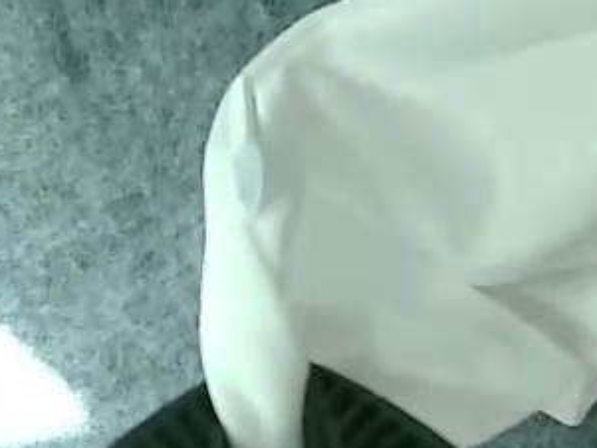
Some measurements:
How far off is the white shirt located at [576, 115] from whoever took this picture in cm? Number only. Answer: 13.8
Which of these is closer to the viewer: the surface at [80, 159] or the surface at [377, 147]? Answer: surface at [377, 147]
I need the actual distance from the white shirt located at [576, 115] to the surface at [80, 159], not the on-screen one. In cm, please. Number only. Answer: 9.9
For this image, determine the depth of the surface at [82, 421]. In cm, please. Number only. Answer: 19.8
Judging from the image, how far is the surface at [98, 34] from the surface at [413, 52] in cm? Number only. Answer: 6.9
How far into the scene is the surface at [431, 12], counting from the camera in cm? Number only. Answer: 13.8
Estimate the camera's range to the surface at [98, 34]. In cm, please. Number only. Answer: 17.7
